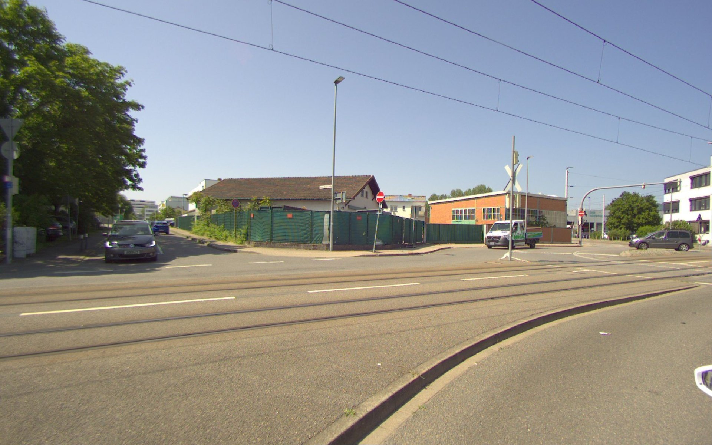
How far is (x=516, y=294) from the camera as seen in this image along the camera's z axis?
24.6 ft

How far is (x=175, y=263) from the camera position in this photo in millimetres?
12830

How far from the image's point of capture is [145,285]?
24.4 feet

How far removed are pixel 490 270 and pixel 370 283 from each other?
5.26 metres

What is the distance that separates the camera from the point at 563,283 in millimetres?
9181

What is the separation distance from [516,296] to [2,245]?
17102mm

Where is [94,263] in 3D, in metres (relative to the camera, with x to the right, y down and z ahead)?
(-8.88, 1.24, 12.26)

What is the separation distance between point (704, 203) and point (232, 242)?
62181mm

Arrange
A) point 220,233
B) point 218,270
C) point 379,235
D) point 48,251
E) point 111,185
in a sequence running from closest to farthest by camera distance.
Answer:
point 218,270 → point 48,251 → point 379,235 → point 220,233 → point 111,185

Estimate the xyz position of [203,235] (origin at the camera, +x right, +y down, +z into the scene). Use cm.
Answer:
(-1281, 82, 3020)

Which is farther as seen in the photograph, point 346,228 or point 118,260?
point 346,228

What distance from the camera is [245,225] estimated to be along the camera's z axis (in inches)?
928

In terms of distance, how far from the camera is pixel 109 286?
7.28 metres

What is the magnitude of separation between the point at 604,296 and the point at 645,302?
79 cm

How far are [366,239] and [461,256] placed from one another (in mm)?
6259

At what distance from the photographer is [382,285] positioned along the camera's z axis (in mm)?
8135

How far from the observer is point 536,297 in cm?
723

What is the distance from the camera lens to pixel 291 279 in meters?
8.90

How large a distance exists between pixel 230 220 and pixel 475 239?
24.0 metres

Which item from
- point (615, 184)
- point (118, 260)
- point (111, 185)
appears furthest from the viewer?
point (615, 184)

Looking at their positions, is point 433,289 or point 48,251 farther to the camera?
point 48,251

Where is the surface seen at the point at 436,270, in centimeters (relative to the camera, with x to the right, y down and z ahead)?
(245, 138, 1153)

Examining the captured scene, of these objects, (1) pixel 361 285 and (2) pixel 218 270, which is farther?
(2) pixel 218 270
